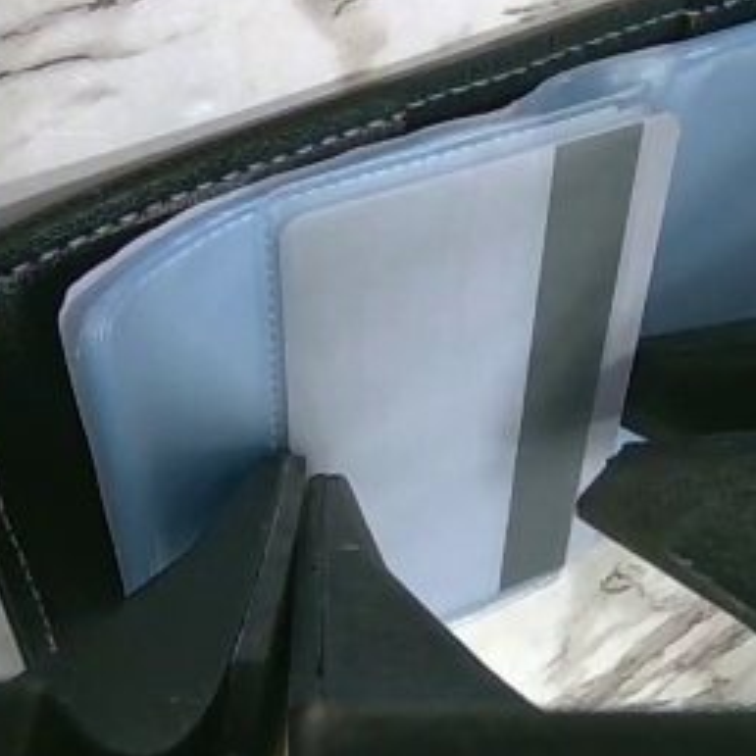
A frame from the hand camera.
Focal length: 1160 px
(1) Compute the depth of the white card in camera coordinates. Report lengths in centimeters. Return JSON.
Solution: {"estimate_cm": 14.9}
